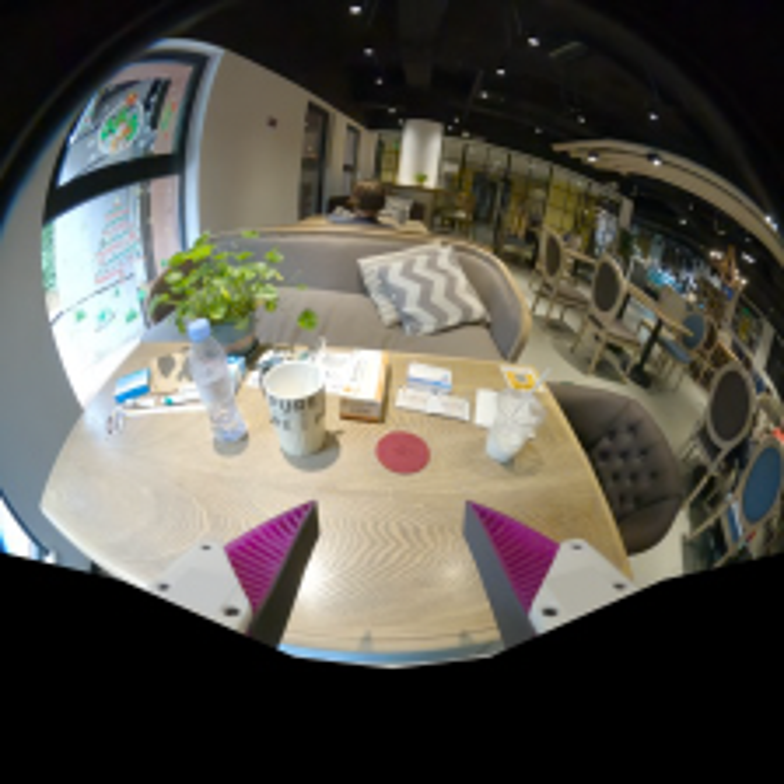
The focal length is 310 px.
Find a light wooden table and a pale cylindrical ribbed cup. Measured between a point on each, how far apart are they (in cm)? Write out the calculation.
Light wooden table: pixel (404, 526), depth ~ 40.0 cm
Pale cylindrical ribbed cup: pixel (295, 407), depth ~ 40.2 cm
Difference in the image plane ~ 22.4 cm
Depth difference = 40.2 - 40.0 = 0.2 cm
Distance = sqrt(difference in the image plane**2 + depth difference**2) = sqrt(22.4**2 + 0.2**2) = 22.4 cm
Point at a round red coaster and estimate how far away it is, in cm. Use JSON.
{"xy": [404, 453], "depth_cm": 50.9}
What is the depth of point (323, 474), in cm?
45.5
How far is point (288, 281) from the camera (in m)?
1.518
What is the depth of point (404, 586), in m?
0.330
